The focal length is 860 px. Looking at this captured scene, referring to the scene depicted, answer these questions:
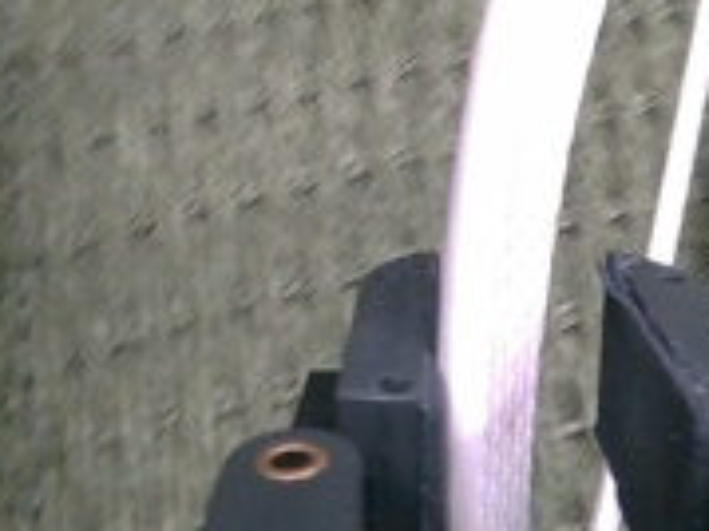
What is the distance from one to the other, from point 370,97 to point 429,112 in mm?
16

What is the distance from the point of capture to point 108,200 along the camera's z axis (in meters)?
0.210

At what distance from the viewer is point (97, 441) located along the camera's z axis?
188 mm

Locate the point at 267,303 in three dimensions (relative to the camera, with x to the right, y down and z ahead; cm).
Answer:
(-1.9, 0.9, 19.7)

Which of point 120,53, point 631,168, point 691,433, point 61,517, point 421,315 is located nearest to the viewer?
point 691,433

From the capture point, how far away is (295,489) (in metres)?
0.070

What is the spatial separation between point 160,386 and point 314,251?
0.045 meters

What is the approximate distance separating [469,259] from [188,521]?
0.119 metres

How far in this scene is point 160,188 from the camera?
210 mm

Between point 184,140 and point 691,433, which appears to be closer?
point 691,433

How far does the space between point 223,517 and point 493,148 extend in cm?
4.1

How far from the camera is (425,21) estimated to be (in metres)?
0.225

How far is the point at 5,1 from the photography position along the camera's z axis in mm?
234

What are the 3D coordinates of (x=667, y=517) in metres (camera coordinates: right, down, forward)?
(0.029, 0.024, 0.078)

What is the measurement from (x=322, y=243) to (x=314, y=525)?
0.456ft

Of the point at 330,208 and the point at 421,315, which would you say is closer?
the point at 421,315

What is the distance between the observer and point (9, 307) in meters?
0.199

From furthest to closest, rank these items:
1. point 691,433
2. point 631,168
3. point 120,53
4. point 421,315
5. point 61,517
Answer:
point 120,53, point 631,168, point 61,517, point 421,315, point 691,433

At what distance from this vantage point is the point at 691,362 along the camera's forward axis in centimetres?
7.6

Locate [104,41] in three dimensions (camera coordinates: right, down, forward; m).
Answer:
(-0.063, -0.057, 0.228)

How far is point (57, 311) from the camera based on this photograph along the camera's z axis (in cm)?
20.0
